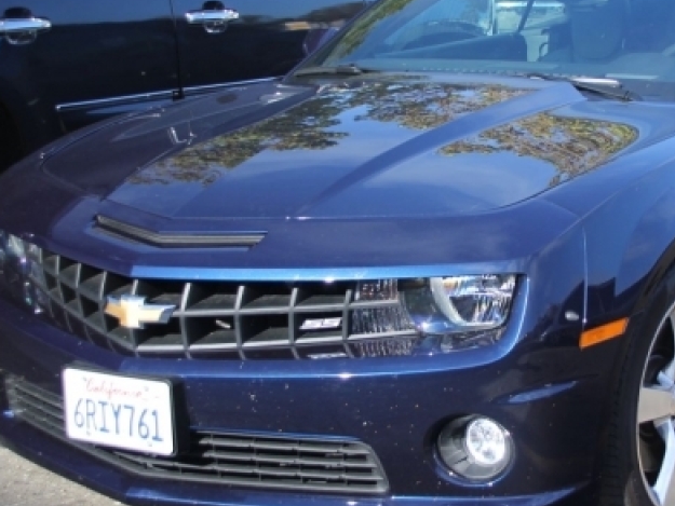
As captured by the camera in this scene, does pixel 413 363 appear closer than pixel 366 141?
Yes

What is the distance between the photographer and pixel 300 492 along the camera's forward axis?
3442 millimetres

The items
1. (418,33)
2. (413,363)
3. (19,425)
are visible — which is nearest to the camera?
(413,363)

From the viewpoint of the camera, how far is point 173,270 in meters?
3.45

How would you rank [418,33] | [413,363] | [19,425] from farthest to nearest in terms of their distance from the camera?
[418,33]
[19,425]
[413,363]

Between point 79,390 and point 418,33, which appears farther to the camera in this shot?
point 418,33

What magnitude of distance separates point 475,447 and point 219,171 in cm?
101

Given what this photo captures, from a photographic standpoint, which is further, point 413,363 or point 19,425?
point 19,425

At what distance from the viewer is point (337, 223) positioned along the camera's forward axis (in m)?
3.45

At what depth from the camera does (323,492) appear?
11.2 feet

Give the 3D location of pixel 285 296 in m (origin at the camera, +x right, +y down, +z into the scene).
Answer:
(-0.11, 0.10, 3.40)

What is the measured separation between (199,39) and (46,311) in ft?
7.95

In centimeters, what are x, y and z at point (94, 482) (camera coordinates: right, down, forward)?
(-57, 54, 364)

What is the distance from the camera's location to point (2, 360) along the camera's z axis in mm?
3914

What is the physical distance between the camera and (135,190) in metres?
3.85

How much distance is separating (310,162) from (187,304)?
0.61m

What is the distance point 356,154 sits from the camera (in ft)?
12.7

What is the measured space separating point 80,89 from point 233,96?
36.2 inches

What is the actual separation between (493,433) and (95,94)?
9.13 feet

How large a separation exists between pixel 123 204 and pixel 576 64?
62.7 inches

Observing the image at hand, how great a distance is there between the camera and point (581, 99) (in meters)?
4.32

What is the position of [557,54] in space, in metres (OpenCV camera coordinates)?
(0.69, -0.62, 4.69)

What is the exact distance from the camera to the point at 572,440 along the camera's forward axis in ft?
11.0
